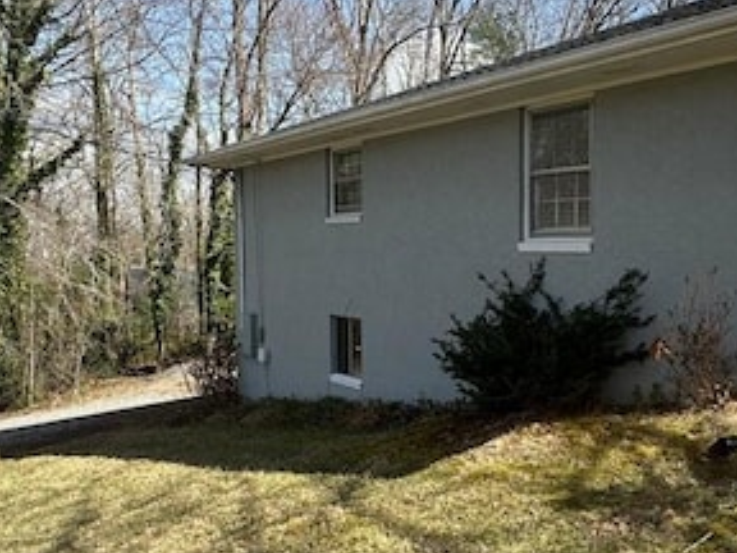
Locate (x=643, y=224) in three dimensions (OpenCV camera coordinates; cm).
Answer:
(245, -46, 611)

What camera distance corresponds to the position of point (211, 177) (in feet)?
68.2

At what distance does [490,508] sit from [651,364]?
8.77ft

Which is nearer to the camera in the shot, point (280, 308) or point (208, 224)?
point (280, 308)

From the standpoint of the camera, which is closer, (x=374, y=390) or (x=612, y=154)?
(x=612, y=154)

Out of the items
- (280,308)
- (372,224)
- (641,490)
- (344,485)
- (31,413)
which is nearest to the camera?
(641,490)

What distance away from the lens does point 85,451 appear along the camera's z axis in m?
9.07

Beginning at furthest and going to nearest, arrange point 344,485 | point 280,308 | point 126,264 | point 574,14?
point 574,14, point 126,264, point 280,308, point 344,485

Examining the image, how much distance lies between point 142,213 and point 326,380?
10.5 metres

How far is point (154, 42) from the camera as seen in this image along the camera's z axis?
17.6 metres

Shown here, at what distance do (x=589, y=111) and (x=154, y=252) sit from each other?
14.5 m

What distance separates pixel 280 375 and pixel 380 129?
4.59 m

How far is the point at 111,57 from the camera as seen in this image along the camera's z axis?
17352 mm

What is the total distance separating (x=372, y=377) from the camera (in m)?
9.66

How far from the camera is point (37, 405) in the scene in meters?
15.6

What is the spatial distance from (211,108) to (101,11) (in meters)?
4.38

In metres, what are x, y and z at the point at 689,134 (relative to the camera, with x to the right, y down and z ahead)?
(2.70, -1.19, 5.71)

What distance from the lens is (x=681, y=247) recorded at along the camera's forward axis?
5829mm

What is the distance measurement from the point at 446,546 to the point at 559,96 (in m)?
4.57

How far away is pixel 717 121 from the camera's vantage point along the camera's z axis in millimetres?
5518

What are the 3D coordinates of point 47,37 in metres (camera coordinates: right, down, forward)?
(-6.33, -4.88, 16.14)

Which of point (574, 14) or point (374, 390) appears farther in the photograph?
point (574, 14)

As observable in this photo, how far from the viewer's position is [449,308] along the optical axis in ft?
27.1
